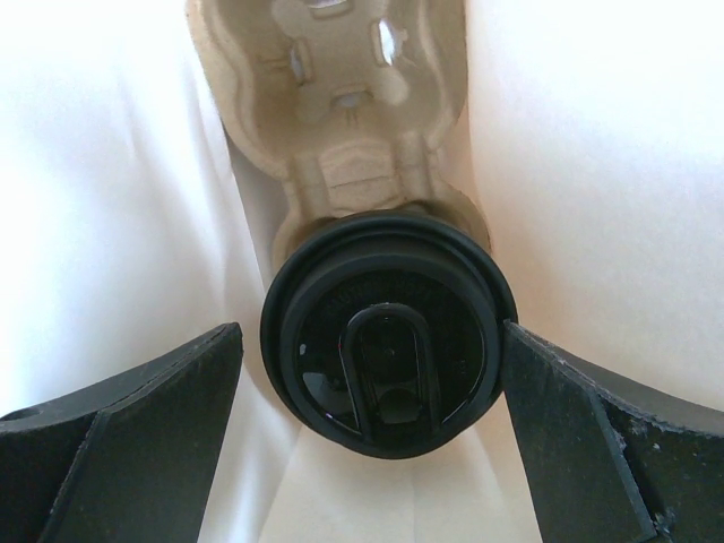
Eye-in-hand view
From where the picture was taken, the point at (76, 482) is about 6.7 centimeters away.
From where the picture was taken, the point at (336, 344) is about 15.1 centimeters away.
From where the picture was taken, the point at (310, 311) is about 14.6 centimeters away.
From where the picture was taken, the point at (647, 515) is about 6.9 centimeters away.
